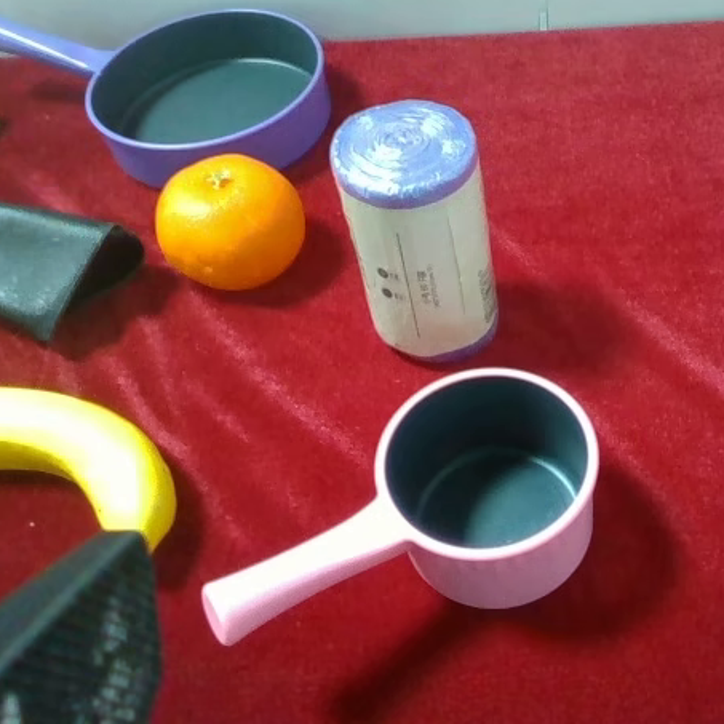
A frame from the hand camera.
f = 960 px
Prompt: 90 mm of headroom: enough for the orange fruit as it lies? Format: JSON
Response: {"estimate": true}

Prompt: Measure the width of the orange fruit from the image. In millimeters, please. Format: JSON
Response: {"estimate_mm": 74}

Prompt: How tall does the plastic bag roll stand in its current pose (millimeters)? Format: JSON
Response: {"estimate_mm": 114}

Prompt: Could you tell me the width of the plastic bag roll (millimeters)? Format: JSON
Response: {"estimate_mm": 59}

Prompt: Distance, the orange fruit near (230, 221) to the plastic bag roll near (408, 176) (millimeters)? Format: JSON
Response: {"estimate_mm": 131}

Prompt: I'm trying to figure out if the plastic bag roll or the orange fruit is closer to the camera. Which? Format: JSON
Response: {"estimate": "plastic bag roll"}

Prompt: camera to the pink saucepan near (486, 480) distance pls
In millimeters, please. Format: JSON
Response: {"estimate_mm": 426}

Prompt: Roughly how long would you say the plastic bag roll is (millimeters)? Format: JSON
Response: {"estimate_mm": 122}

